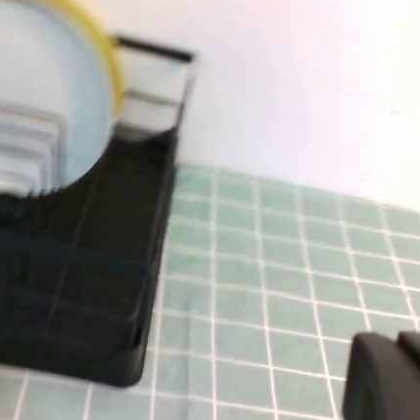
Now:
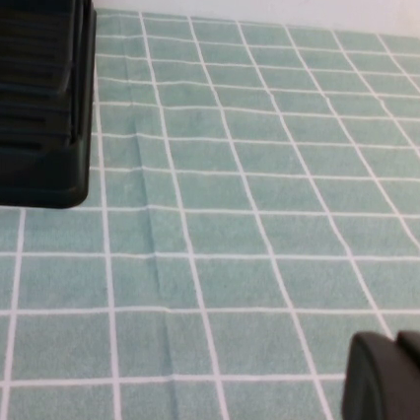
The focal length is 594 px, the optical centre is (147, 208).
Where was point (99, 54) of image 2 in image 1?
[172, 217]
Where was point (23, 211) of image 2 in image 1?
[90, 387]
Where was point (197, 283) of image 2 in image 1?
out of view
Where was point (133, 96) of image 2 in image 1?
[192, 269]
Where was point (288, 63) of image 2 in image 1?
[334, 242]
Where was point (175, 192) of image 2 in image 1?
[212, 382]
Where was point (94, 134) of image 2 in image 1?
[155, 311]
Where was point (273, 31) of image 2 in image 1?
[326, 201]
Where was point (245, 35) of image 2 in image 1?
[304, 203]
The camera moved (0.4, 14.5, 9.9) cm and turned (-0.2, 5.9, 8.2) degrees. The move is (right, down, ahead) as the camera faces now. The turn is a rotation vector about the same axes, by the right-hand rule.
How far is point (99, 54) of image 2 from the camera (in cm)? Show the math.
Match in image 1: (172, 217)
Lens distortion: small
Corrected for the turn = (172, 217) rotated by (0.2, -5.9, -8.2) degrees = (112, 216)
Disparity in y = 216 - 54 = 162 px
Pixels from centre = 216 - 208 = 8 px
Depth = (focal length · move down - pixels from centre · move ahead) / disparity = (594 · 14.5 - 8 · 9.9) / 162 = (8613 - 79.2) / 162 = 8533.8 / 162 = 52.7 cm
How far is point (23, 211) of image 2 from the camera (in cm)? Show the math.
Match in image 1: (90, 387)
Lens distortion: small
Corrected for the turn = (90, 387) rotated by (0.2, -5.9, -8.2) degrees = (54, 398)
Disparity in y = 398 - 211 = 187 px
Pixels from centre = 398 - 208 = 190 px
Depth = (focal length · move down - pixels from centre · move ahead) / disparity = (594 · 14.5 - 190 · 9.9) / 187 = (8613 - 1881) / 187 = 6732 / 187 = 36.0 cm
